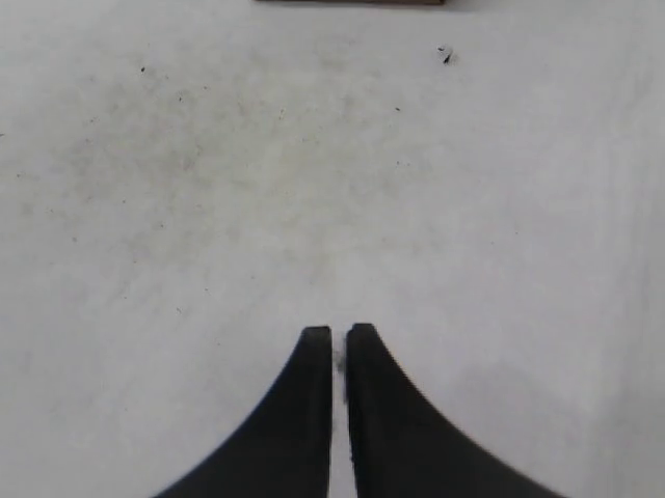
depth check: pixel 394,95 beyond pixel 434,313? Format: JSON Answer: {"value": true}
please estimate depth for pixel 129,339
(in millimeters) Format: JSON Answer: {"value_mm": 228}
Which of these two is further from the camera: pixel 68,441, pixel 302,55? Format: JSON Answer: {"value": "pixel 302,55"}
